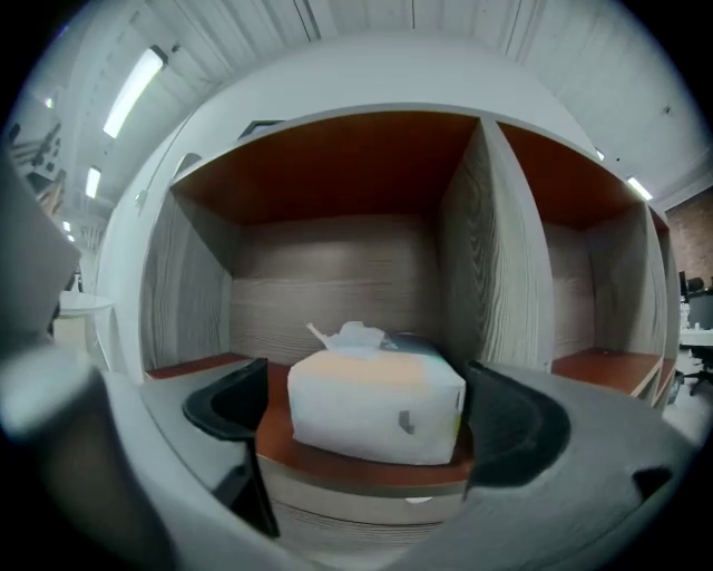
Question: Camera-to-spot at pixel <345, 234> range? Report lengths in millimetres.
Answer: 211

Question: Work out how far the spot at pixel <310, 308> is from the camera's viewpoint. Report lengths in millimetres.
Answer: 206

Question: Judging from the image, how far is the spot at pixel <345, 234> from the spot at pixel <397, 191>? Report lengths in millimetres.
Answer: 82

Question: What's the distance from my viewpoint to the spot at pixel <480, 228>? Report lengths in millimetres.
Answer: 95

